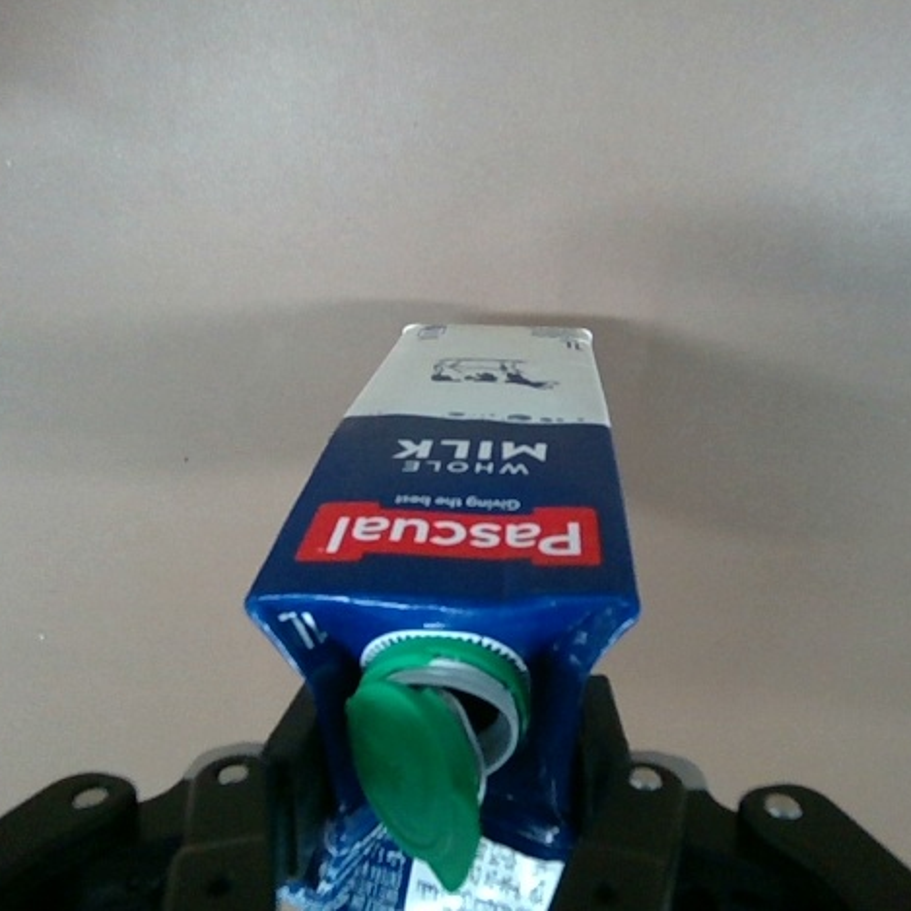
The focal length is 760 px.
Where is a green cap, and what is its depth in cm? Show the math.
Position in the image: (424, 764)
Opposite edges: (389, 832), (465, 639)
Apparent size = √((465 - 389)² + (832 - 639)²) = 207 px
Physical size ≈ 3.5 cm
Depth = focal length × physical size / apparent size = 760 × 3.5 / 207 = 12.9 cm
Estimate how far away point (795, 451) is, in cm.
39.0
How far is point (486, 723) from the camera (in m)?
0.127
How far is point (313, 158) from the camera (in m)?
0.344
